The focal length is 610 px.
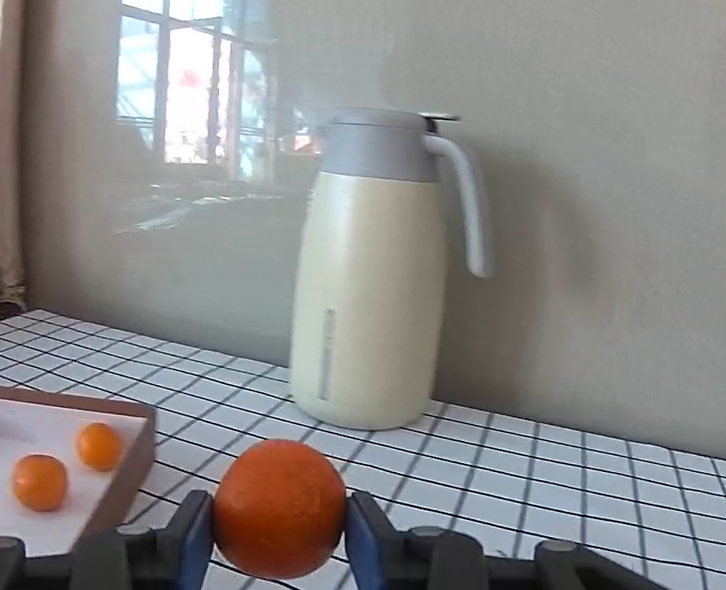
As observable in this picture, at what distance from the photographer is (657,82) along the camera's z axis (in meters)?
0.524

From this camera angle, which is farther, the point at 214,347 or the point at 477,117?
the point at 214,347

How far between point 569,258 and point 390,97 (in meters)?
0.243

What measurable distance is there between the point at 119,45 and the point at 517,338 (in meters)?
0.608

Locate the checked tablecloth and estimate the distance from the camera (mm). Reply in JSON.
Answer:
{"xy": [662, 526], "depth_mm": 409}

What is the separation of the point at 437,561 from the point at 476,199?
42.2 cm

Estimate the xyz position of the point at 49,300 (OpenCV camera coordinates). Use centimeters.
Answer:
(-46.1, 0.0, 81.5)

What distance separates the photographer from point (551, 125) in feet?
1.861

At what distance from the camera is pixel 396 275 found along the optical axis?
1.650 ft

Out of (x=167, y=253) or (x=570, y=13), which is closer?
(x=570, y=13)

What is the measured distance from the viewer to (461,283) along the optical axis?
2.042 ft

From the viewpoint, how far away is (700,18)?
49.5 centimetres

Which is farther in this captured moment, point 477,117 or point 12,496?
point 477,117

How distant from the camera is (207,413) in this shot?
53.0 centimetres

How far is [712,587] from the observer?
0.335 metres

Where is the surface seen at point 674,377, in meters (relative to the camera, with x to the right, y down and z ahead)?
(0.322, 0.075, 0.563)

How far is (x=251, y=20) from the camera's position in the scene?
0.645m

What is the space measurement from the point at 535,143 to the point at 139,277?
1.669 feet
